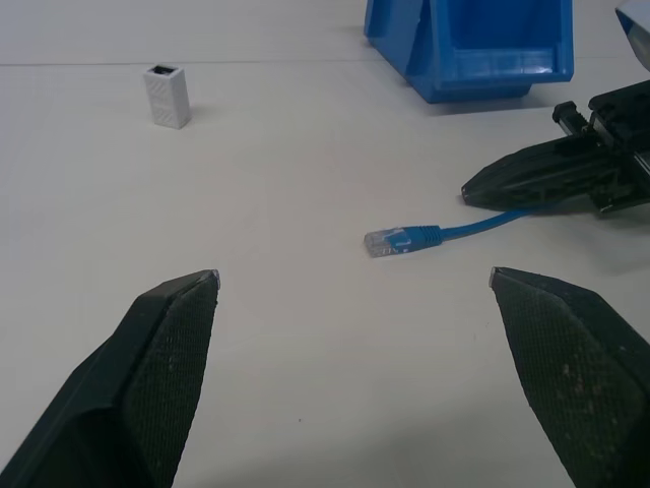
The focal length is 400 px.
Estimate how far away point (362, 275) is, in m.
0.189
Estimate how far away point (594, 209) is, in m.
0.244
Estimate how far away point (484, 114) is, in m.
0.318
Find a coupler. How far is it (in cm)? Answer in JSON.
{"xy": [167, 94], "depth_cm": 24.0}
